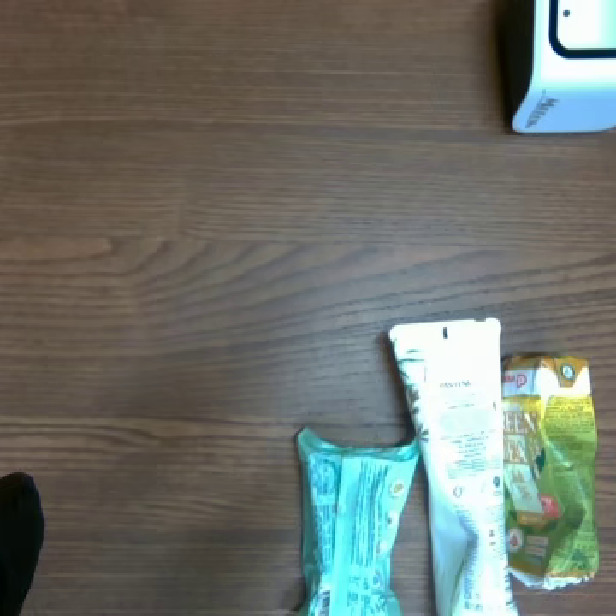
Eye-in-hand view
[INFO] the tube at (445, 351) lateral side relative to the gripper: right
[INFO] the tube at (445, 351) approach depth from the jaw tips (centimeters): 23.8
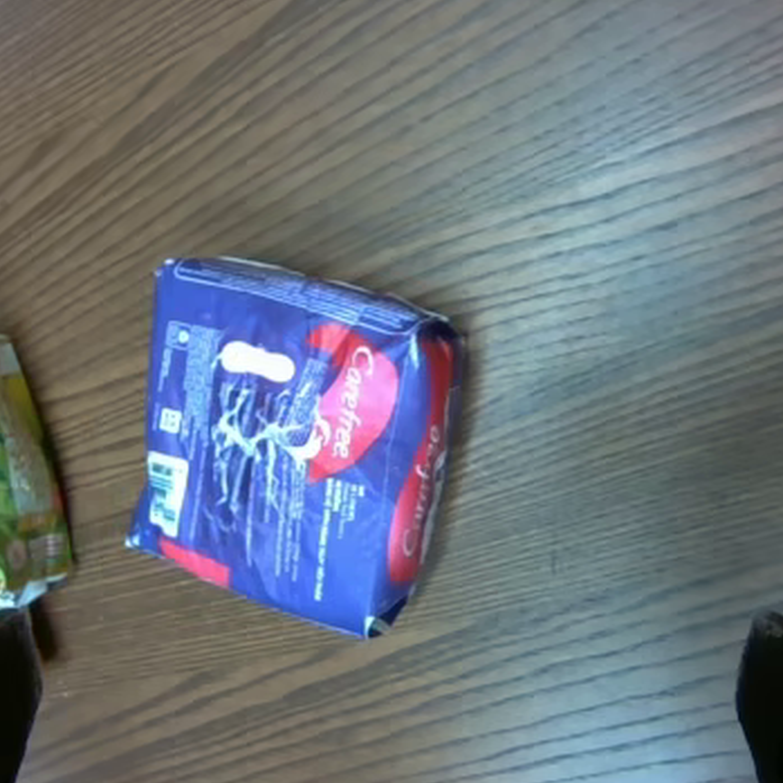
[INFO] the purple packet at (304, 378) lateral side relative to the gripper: left
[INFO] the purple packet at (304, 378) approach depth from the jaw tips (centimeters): 17.1
